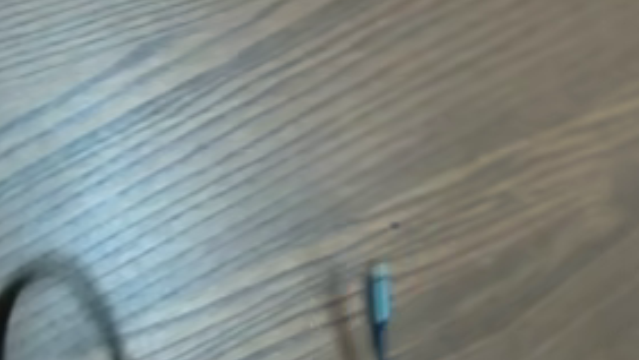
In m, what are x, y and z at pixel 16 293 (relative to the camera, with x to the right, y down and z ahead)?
(-0.132, 0.049, 0.317)

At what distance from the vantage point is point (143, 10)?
359 millimetres

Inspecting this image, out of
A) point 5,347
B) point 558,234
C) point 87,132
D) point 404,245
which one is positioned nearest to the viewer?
point 5,347

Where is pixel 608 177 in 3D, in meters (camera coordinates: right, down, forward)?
(0.176, -0.001, 0.451)

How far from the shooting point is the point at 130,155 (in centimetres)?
34.5

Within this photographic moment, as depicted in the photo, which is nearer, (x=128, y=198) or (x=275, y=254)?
(x=128, y=198)

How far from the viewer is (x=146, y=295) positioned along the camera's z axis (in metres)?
0.337

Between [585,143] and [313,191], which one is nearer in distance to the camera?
[313,191]

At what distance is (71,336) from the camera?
323 mm

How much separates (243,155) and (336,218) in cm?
5.8

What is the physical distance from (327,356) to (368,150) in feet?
0.359

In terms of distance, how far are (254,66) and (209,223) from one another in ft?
0.275

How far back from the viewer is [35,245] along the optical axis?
0.323 meters

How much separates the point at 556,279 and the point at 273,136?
0.186 meters

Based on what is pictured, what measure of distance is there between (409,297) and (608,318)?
0.134 metres

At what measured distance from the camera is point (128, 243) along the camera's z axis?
33.8 cm

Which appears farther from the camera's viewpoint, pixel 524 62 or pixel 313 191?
pixel 524 62

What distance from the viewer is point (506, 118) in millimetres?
430

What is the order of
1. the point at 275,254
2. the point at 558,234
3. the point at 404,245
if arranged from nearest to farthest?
the point at 275,254
the point at 404,245
the point at 558,234

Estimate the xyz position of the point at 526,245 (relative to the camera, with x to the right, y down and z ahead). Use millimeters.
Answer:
(118, 38, 421)

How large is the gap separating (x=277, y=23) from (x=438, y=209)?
0.131m

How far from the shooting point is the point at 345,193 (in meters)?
0.384

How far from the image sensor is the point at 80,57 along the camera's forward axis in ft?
1.128
